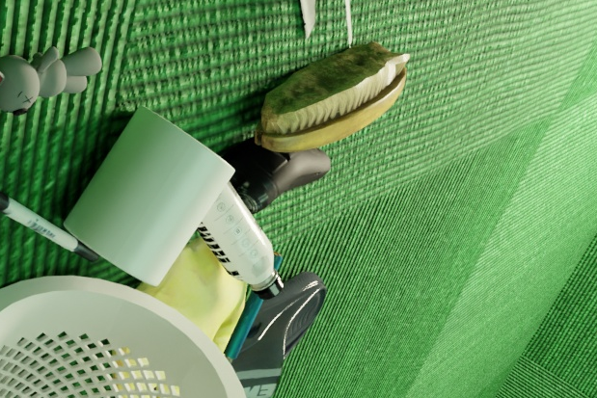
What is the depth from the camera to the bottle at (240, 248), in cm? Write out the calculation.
Opposite edges: (214, 201), (276, 294)
True span across the view ≈ 8.5 cm
Span in the image = √((276 − 214)² + (294 − 201)²) = 112 px
Focal length ≈ 880 px
Depth = focal length × true span / span in the image = 880 × 8.5 / 112 = 66.8 cm
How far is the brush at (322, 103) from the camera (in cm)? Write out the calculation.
Opposite edges: (255, 132), (405, 68)
True span across the view ≈ 13.0 cm
Span in the image = √((405 − 255)² + (132 − 68)²) = 163 px
Depth = focal length × true span / span in the image = 880 × 13.0 / 163 = 70.2 cm
